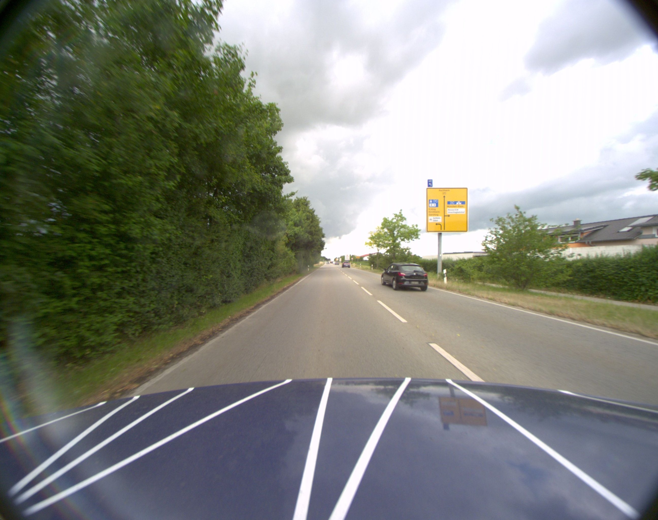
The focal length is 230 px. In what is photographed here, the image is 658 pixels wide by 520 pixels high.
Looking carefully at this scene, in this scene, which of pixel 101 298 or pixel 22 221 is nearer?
pixel 22 221

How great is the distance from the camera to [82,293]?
334cm

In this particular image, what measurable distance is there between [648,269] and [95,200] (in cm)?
1805

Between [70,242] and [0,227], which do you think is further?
[70,242]

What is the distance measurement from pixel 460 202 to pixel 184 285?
63.8ft

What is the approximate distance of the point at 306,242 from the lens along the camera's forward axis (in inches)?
1095

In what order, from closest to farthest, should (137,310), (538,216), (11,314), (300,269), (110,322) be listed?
(11,314), (110,322), (137,310), (538,216), (300,269)

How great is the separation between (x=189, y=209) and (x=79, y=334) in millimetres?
3799

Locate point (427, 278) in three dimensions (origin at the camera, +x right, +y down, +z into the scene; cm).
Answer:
(421, 68, 997)

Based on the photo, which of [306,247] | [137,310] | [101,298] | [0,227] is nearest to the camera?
[0,227]

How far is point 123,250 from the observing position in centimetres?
390

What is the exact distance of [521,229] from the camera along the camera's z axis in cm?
971

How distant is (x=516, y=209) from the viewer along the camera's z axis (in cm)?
1021

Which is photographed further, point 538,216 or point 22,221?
point 538,216

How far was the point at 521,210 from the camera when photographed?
1022 cm

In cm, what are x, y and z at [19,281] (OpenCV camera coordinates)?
(-360, 23, 268)

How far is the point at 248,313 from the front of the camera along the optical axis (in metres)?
7.53

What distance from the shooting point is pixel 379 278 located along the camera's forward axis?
20.1 meters

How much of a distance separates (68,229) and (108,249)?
0.50 m

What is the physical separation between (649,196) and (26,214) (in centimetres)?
1071

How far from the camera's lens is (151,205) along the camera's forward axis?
411 cm

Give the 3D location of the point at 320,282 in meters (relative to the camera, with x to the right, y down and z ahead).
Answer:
(-0.72, 1.52, 17.31)

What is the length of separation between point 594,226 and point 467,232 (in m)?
21.2
